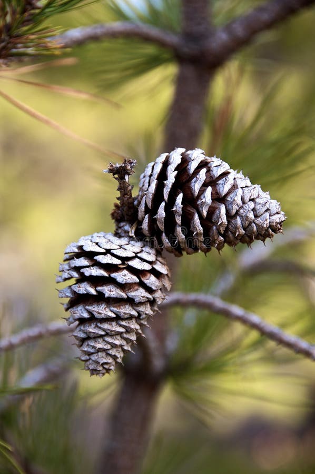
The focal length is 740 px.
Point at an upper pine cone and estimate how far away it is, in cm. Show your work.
Position in the image: (203, 204)
Edges: (139, 190), (283, 220)
Apparent size = √((283 - 139)² + (220 - 190)²) = 147 px
True size ≈ 6.8 cm
Depth = focal length × true size / apparent size = 740 × 6.8 / 147 = 34.2 cm
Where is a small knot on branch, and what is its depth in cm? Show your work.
Position in the image: (125, 196)
Edges: (121, 236), (125, 158)
Apparent size = √((125 - 121)² + (236 - 158)²) = 78 px
True size ≈ 3.7 cm
Depth = focal length × true size / apparent size = 740 × 3.7 / 78 = 35.1 cm
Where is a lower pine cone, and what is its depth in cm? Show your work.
Position in the image: (111, 295)
Edges: (97, 374), (120, 237)
Apparent size = √((120 - 97)² + (374 - 237)²) = 139 px
True size ≈ 6.4 cm
Depth = focal length × true size / apparent size = 740 × 6.4 / 139 = 34.1 cm
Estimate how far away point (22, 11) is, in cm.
36.2
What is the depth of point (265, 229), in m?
0.333
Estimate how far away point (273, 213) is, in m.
0.335
